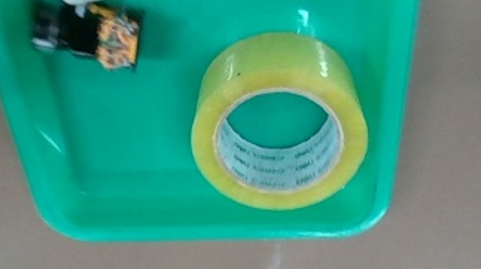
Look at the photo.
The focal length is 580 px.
left or right: which way does the tape go to reach the tray @ <102, 138>?
left
Is the tape narrow enough to fit between the fingers when they open to 73 mm?
no
